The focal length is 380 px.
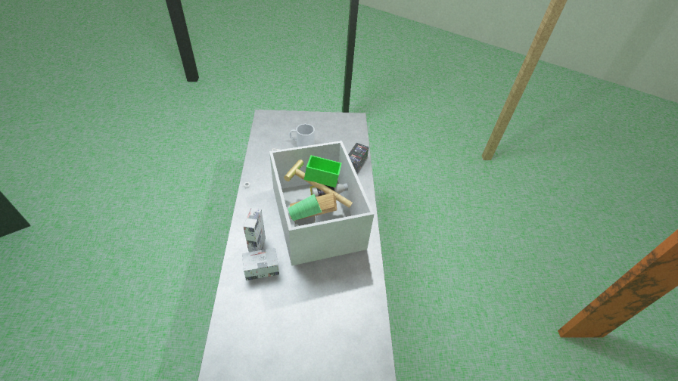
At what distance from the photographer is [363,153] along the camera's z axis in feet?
5.773

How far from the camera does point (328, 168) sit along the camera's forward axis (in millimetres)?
1542

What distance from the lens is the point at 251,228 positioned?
1311 mm

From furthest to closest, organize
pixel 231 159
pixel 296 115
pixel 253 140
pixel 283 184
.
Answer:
1. pixel 231 159
2. pixel 296 115
3. pixel 253 140
4. pixel 283 184

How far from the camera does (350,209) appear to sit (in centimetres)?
159.3

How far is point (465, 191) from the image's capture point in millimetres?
2658

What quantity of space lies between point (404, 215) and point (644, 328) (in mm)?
1412

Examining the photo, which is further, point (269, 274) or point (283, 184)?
point (283, 184)

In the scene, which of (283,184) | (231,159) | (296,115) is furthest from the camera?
(231,159)

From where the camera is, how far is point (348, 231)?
136.2 cm

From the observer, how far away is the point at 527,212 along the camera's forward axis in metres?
2.558

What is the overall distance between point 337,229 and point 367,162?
577 mm

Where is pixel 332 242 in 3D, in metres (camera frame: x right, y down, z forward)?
(-0.023, 0.188, 1.383)

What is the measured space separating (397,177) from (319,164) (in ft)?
4.195

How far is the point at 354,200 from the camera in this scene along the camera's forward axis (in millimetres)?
1511

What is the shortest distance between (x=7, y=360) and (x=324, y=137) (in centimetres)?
180.2

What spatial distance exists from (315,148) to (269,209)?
32.1 cm

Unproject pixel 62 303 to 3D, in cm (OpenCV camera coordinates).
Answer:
(-141.9, 58.0, 195.8)

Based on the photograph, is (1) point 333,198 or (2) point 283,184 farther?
(2) point 283,184

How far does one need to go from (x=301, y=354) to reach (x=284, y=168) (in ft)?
2.396

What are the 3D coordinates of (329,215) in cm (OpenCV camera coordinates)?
(-3.9, 10.5, 158.7)

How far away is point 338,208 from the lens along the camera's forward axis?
1.618 metres
